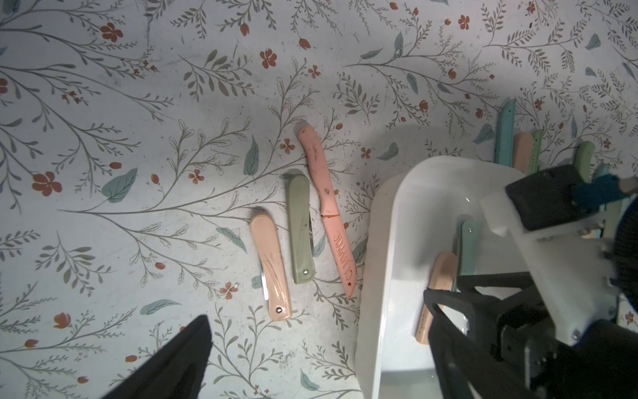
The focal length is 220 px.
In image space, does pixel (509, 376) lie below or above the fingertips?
Below
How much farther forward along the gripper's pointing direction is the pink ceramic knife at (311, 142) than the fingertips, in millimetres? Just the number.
155
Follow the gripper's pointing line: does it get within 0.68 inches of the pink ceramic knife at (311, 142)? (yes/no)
No
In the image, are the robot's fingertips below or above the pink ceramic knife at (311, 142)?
Below
